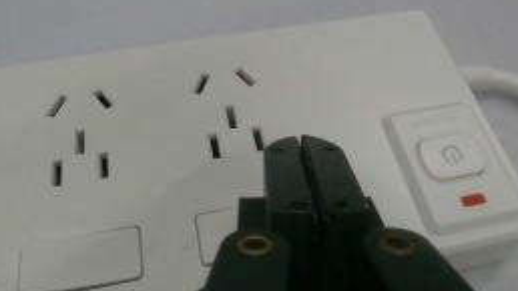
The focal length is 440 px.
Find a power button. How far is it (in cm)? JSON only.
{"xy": [450, 153], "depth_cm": 12.4}
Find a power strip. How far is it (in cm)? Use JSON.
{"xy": [41, 181], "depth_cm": 11.8}
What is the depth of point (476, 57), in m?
0.176
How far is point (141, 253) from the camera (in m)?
0.109
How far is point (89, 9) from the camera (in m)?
0.186
